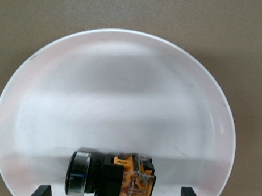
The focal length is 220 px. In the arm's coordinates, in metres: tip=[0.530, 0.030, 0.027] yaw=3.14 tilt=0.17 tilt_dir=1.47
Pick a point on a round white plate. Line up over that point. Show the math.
Round white plate: pixel (114, 88)
Going straight down, the gripper lands at: (118, 190)
Offset right in the picture ≈ -0.002 m
Offset up in the picture ≈ 0.072 m
Picture right, in the arm's axes = (cos(yaw), sin(yaw)) = (cos(3.14), sin(3.14)) = (-1.000, 0.002)
Picture up, in the arm's axes = (-sin(yaw), cos(yaw)) = (-0.002, -1.000)
Move = offset right × picture right + offset up × picture up = -0.002 × (-1.000, 0.002) + 0.072 × (-0.002, -1.000) = (0.002, -0.072) m
Target = tip + move = (0.530, 0.030) + (0.002, -0.072) = (0.532, -0.042) m
Distance to move = √(0.002² + (-0.072)²) = 0.072 m
Lined up before the move (within 0.02 m)? 0.072 ≥ 0.02, so no
